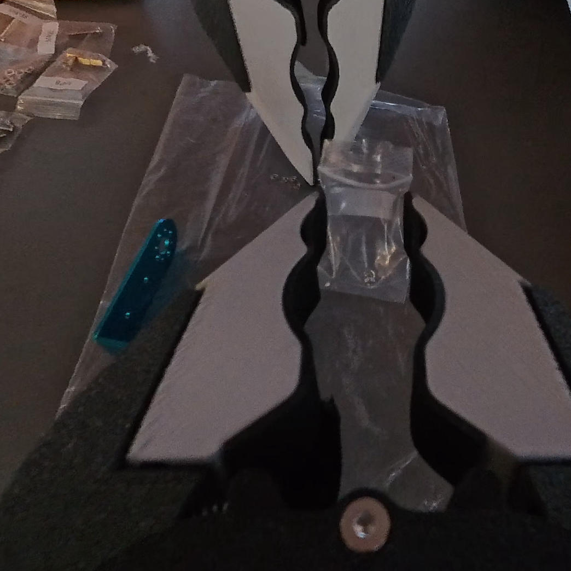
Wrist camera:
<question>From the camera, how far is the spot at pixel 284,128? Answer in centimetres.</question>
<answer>Around 20.7 centimetres.</answer>
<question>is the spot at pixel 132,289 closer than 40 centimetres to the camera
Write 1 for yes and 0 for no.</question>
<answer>1</answer>
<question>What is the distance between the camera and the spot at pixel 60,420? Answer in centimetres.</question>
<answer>It's roughly 7.8 centimetres from the lens.</answer>
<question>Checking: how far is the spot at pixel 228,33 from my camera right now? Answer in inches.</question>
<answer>Depth: 7.0 inches.</answer>
